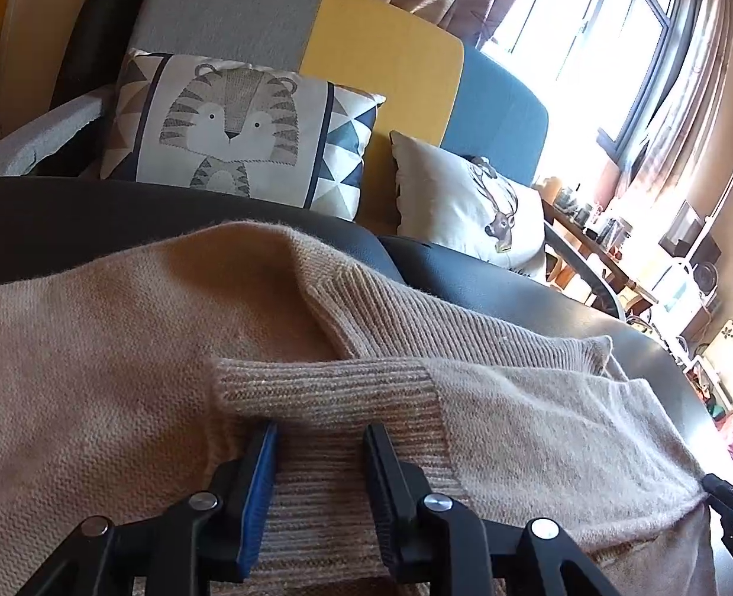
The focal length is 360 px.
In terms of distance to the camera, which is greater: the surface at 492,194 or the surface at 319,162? the surface at 492,194
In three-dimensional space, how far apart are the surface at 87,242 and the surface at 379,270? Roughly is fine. ~20 cm
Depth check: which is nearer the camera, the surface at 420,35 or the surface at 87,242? the surface at 87,242
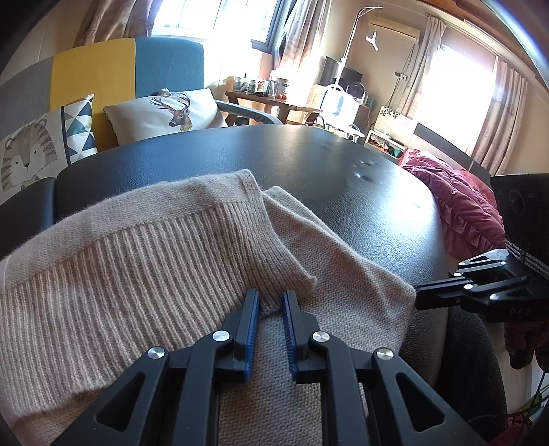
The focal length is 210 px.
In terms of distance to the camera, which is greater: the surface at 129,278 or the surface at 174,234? the surface at 174,234
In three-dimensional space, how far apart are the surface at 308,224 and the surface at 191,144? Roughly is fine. ~30 cm
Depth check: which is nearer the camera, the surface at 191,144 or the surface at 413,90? the surface at 191,144
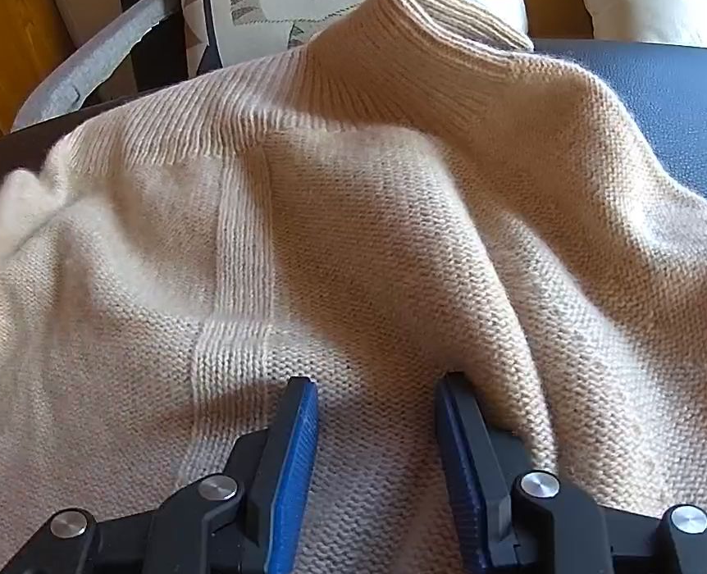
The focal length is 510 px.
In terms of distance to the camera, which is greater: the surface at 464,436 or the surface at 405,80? the surface at 405,80
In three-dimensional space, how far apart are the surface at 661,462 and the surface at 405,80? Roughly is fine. ~16 cm
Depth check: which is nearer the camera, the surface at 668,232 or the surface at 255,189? the surface at 668,232
